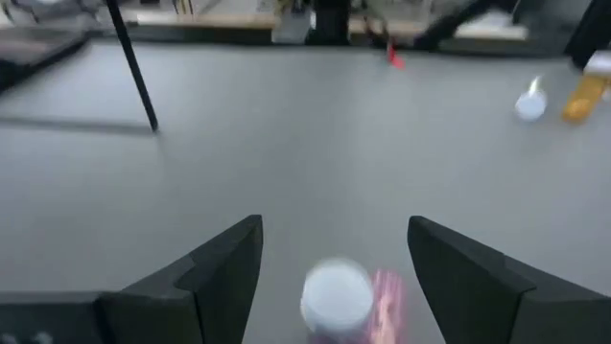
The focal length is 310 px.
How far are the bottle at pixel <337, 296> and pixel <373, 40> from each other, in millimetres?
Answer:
My estimate is 424 millimeters.
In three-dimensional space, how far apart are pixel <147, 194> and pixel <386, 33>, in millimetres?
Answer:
403 millimeters or so.
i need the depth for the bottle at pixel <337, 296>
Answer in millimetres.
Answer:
Roughly 114 millimeters from the viewpoint.
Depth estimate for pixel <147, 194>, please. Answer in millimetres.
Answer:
Around 235 millimeters.
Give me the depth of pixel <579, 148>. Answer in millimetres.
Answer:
Roughly 285 millimeters from the viewpoint.
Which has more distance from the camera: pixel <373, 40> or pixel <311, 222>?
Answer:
Pixel <373, 40>, by depth.
